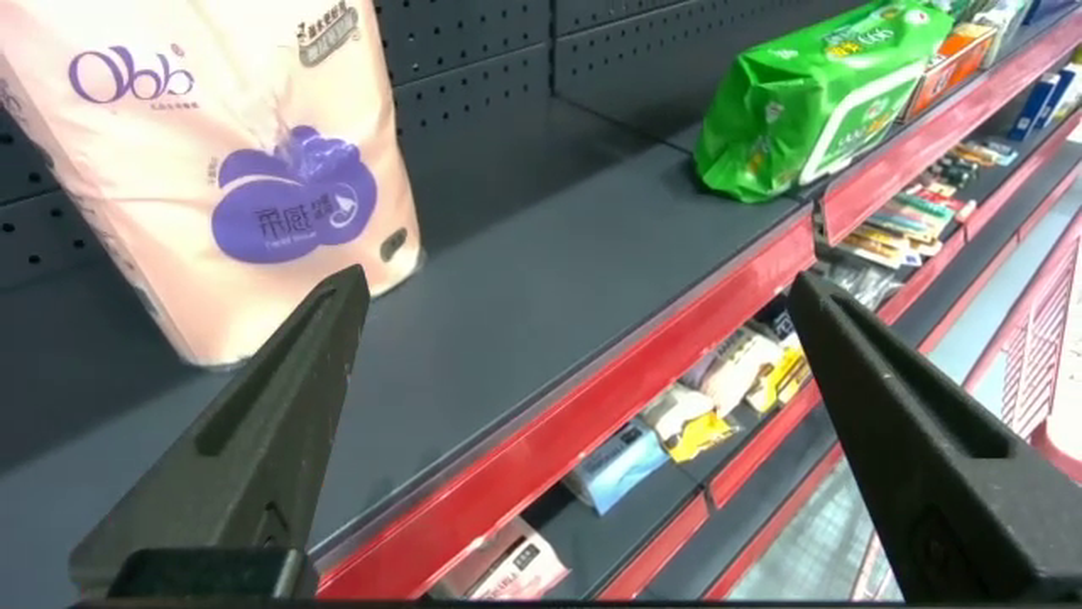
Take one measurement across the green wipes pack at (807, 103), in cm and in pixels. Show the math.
True size ≈ 18.7 cm
Opposite edges: (696, 149), (935, 51)
Apparent size = √((935 - 696)² + (149 - 51)²) = 258 px
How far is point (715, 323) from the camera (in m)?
0.376
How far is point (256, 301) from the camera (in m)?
0.306
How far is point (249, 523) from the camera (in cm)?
7.4
